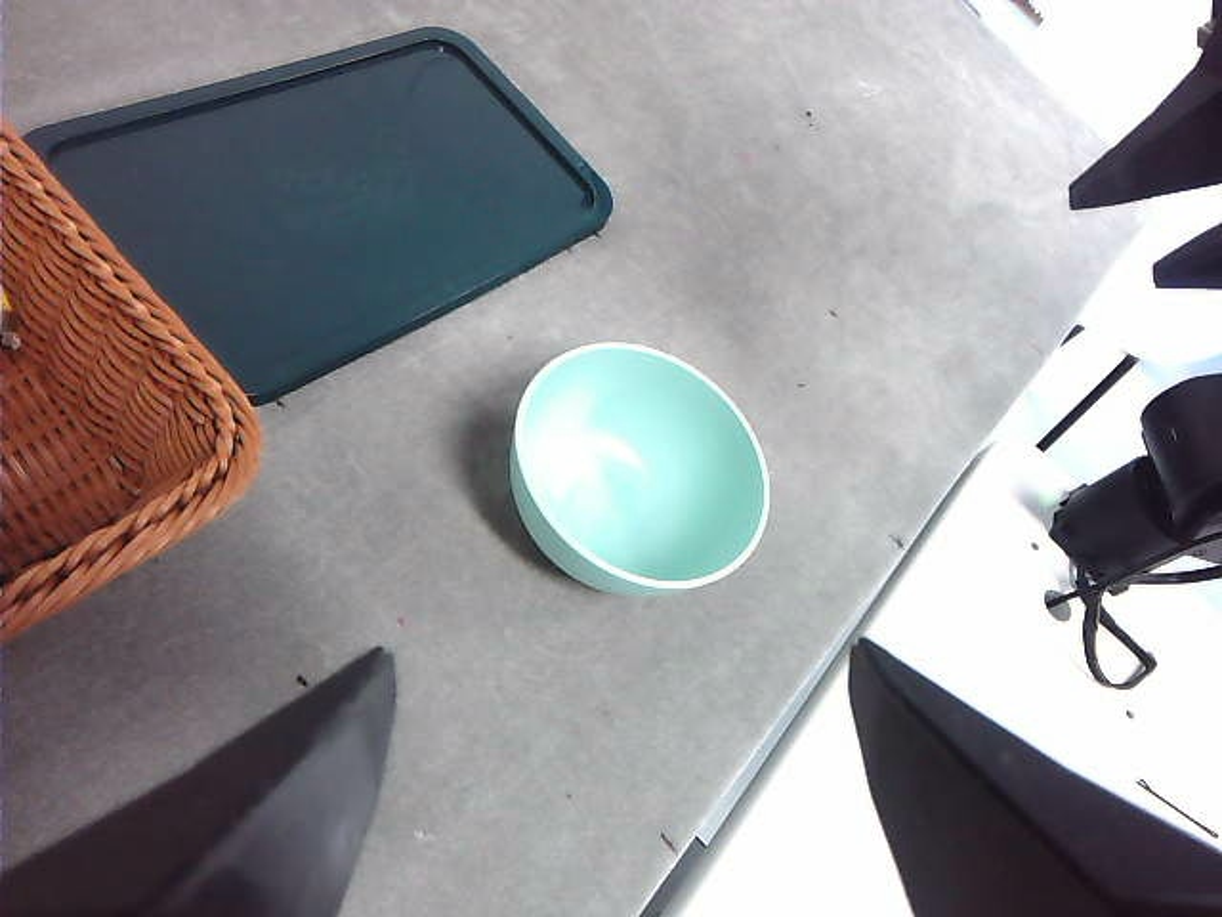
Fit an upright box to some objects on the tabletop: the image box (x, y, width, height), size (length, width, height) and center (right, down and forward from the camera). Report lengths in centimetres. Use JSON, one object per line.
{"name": "mint green bowl", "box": [510, 344, 259, 250], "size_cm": [12.4, 11.6, 5.3], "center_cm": [0.7, 1.2, 40.3]}

